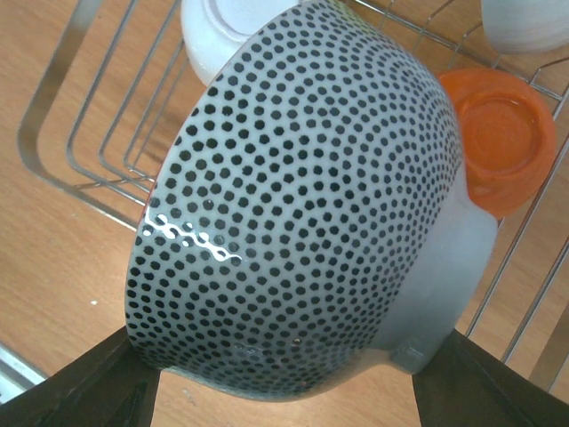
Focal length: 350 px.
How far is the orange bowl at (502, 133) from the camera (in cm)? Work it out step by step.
Physical size ~ 8.9 cm
Edge pixels: (488, 69), (523, 204)
Size in pixels = sqrt((523 - 488)**2 + (204 - 69)**2) = 139 px
Distance from the camera = focal length * physical size / size in pixels = 350 * 8.9 / 139 = 22.4 cm
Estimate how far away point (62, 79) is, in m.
0.19
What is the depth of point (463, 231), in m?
0.08
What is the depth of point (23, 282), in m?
0.29
